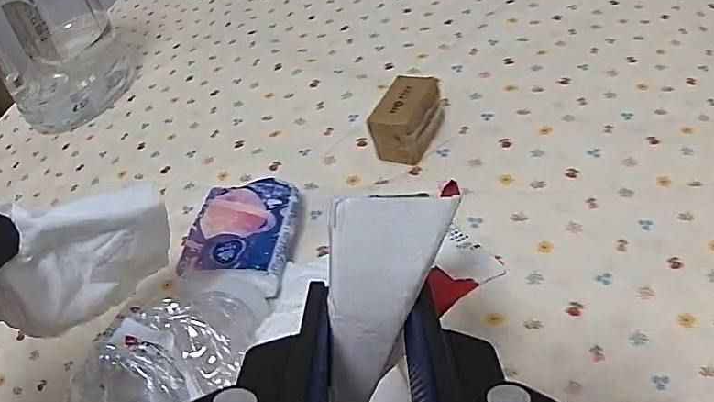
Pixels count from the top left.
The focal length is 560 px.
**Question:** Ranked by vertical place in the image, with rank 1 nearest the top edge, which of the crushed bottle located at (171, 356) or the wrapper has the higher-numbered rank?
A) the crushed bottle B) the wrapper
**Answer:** A

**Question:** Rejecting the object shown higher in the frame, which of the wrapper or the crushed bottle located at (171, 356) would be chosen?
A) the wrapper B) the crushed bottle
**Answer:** B

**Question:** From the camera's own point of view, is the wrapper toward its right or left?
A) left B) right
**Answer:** A

